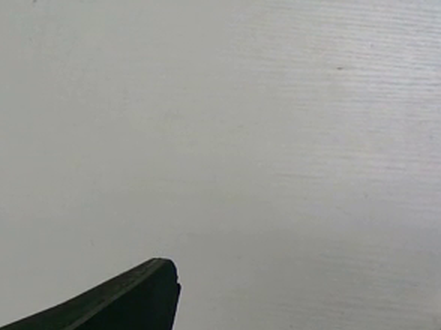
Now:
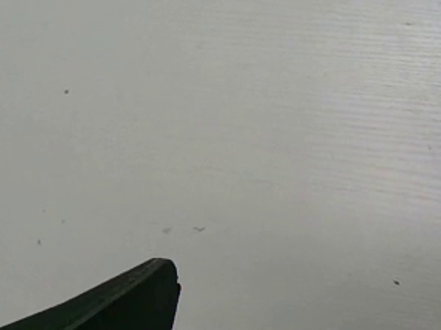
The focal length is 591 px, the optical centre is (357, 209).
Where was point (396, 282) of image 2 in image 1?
out of view
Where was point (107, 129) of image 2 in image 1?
[35, 187]
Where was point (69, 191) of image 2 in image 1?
[0, 251]
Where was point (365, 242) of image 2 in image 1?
[305, 293]
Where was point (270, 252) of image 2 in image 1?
[210, 307]
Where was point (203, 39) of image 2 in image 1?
[129, 90]
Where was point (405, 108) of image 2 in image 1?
[340, 156]
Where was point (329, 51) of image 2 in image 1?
[260, 99]
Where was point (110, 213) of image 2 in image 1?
[43, 273]
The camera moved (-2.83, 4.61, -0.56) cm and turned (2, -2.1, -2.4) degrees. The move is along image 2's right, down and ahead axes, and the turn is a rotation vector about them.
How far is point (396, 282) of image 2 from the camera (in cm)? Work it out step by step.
Same point in image 1: out of view, so can't triangulate
Estimated depth ≈ 39.5 cm
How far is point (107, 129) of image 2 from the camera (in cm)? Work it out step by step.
Same point in image 1: (35, 187)
Lens distortion: small
With the camera's turn undone = (35, 187) rotated by (-2, 2.1, 2.4) degrees = (64, 195)
Shift in y = 195 - 129 = 66 px
Pixels from centre = 195 - 209 = -14 px
Depth = (focal length · move down - pixels from centre · move ahead) / shift = (591 · 4.61 - (-14) · (-0.56)) / 66 = (2724.51 - 7.84) / 66 = 2716.67 / 66 = 41.2 cm
